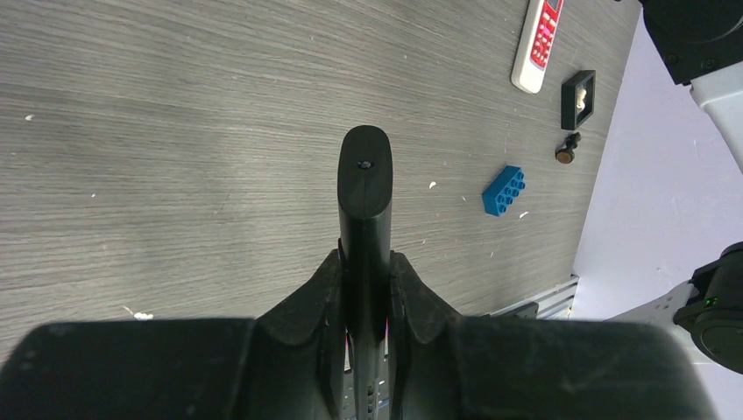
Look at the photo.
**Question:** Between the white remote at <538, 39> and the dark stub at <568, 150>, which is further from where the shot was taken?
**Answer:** The dark stub.

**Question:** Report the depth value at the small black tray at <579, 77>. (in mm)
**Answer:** 552 mm.

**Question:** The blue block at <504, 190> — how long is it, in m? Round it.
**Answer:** 0.07 m.

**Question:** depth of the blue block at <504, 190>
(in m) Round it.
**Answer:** 0.47 m.

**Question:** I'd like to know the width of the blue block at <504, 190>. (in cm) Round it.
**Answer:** 4 cm.

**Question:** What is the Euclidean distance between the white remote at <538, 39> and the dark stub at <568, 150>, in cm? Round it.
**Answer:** 21 cm.

